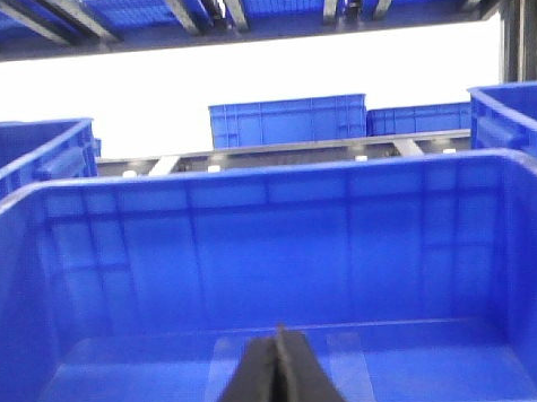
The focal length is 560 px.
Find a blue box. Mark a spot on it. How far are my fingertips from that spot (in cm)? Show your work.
Where the fingertips would meet: at (279, 376), depth ~ 11.7 cm
Blue box: at (332, 118), depth ~ 151.2 cm
Forward = object depth - fingertip depth = 151.2 - 11.7 = 139.5 cm
Right of the fingertips ~ 18.0 cm
Down from the fingertips ~ -32.0 cm
Total distance = sqrt(forward**2 + right**2 + down**2) = sqrt(139.5**2 + 18.0**2 + (-32.0)**2) = 144.3 cm
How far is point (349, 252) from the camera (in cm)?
50.1
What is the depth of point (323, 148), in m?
1.149
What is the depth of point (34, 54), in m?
2.100
